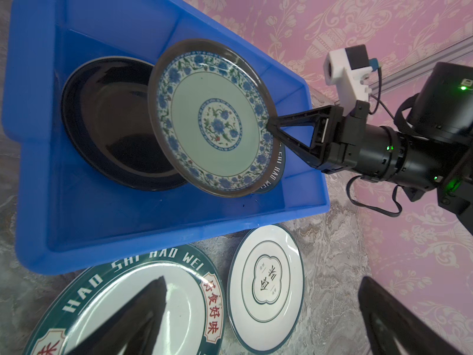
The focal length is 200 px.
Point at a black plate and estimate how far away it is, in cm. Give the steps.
Location: (105, 119)
Edge pixels: (97, 59), (135, 188)
Size in the image = √((135 − 97)² + (188 − 59)²) = 134 px
Physical size ≈ 13.5 cm
Distance from the camera = focal length × physical size ÷ size in the image = 200 × 13.5 ÷ 134 = 20.1 cm
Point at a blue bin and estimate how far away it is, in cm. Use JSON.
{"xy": [88, 222], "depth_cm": 19.6}
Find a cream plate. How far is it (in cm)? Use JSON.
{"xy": [265, 290], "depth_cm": 33.4}
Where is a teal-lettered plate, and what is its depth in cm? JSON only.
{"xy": [190, 334], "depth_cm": 24.0}
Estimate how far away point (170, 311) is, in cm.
23.1
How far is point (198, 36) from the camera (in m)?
0.254
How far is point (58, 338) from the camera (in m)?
0.164
